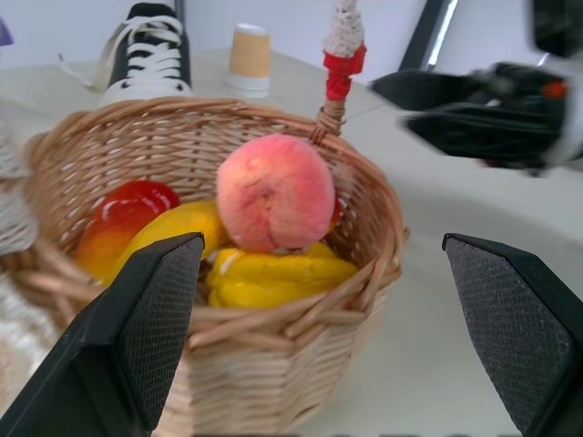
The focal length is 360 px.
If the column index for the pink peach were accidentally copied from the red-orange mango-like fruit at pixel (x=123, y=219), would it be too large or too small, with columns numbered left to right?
Too small

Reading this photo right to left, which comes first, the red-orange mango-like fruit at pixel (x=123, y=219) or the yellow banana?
The yellow banana

